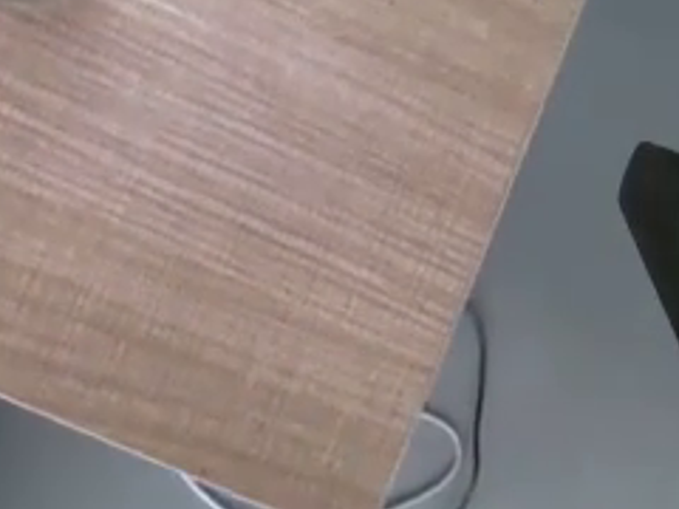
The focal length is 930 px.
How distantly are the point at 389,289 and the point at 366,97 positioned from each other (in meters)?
0.062

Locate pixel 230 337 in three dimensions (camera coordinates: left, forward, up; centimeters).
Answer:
(3.4, 28.5, -2.6)

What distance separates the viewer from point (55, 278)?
0.270m

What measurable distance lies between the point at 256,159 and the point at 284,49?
0.037 m

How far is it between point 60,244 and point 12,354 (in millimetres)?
36

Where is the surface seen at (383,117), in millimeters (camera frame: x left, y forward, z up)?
(-13, 302, 44)

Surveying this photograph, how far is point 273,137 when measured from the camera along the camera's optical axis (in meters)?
0.291

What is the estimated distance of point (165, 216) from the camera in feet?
0.920

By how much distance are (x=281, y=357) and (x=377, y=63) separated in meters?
0.099

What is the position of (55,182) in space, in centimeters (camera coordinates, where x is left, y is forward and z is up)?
(8.6, 27.1, 2.2)

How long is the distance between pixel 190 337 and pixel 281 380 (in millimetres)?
31

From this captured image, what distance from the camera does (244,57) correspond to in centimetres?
28.9

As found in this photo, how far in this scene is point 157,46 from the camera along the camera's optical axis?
28.1cm

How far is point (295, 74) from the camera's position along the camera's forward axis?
0.964ft

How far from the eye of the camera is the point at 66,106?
10.73 inches

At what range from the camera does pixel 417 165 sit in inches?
12.00

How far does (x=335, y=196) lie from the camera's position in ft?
0.974

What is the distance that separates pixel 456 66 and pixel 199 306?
115 millimetres
